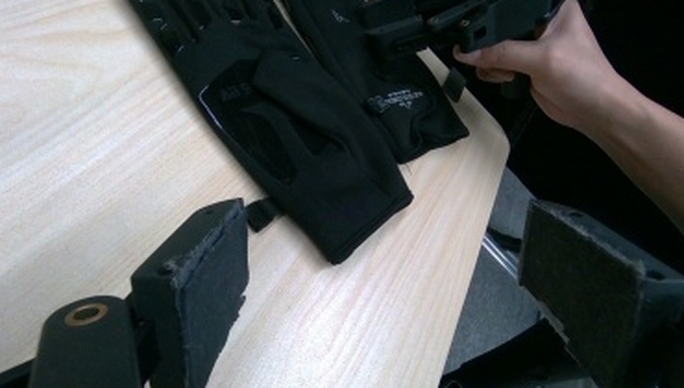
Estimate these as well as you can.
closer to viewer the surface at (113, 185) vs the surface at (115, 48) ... The surface at (113, 185)
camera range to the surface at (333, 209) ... 0.210m
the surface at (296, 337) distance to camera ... 0.184m
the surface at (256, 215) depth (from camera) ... 0.197m
